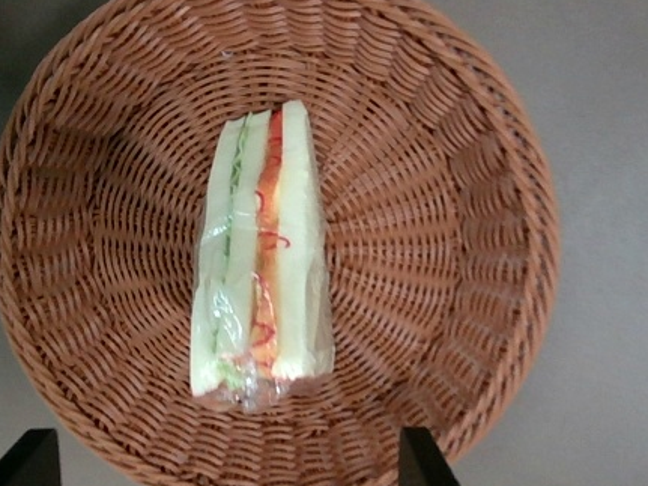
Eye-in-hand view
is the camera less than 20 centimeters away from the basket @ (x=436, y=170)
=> no
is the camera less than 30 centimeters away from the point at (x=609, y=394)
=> no
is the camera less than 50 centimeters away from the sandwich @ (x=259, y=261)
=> yes
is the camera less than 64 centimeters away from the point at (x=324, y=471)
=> yes
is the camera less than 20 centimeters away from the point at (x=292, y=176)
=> no
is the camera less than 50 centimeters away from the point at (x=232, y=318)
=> yes
